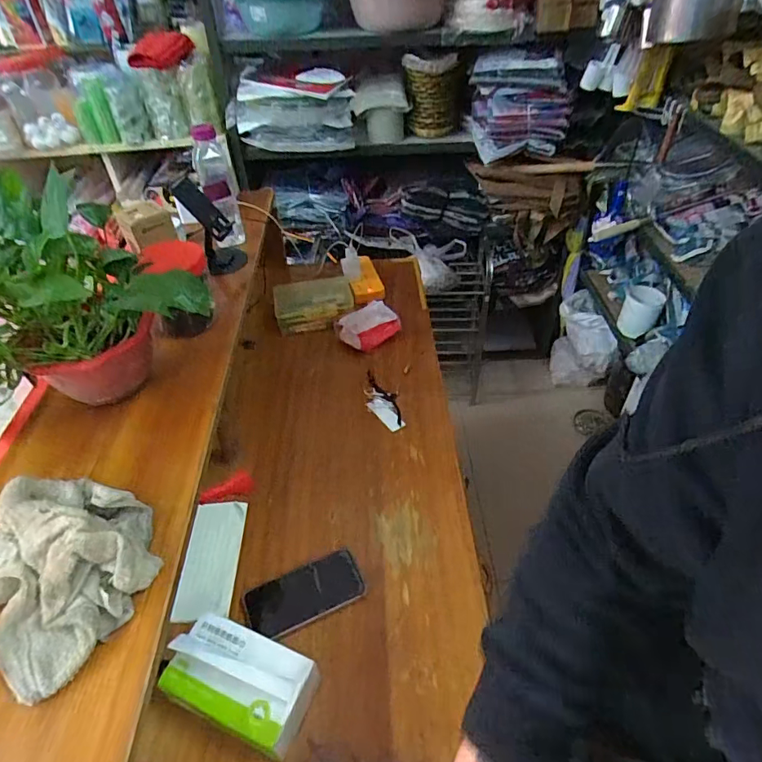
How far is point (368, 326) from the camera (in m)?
1.04
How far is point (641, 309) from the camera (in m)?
1.46
